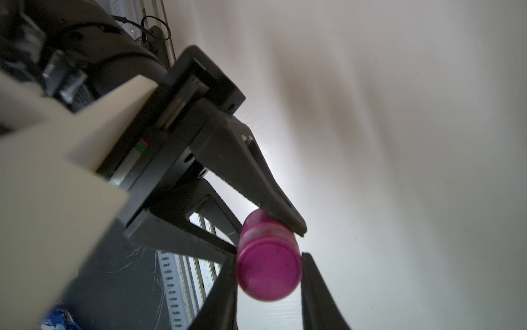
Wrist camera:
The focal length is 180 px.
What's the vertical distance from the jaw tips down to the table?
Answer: roughly 0.170 m
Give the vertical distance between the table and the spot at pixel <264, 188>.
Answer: roughly 0.167 m
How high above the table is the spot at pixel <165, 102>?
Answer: roughly 0.187 m
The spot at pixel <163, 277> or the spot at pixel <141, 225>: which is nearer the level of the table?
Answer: the spot at pixel <163, 277>
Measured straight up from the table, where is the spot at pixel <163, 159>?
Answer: roughly 0.187 m
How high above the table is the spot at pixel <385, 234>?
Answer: roughly 0.000 m
